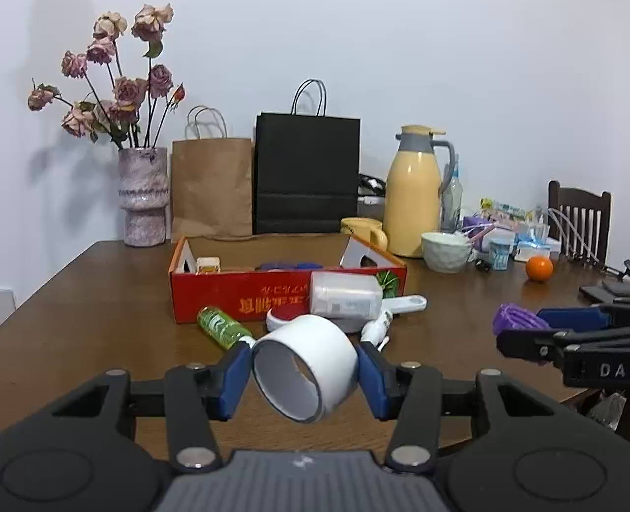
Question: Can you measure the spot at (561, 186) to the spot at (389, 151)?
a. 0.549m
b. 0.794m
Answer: b.

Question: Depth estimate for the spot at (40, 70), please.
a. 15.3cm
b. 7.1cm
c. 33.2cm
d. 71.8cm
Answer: d.

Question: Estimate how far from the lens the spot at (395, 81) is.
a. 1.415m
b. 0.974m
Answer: b.

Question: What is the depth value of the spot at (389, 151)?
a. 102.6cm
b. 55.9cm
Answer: a.

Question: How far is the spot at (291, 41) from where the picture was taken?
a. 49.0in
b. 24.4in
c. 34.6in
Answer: c.

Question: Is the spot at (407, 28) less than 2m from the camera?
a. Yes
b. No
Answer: a.

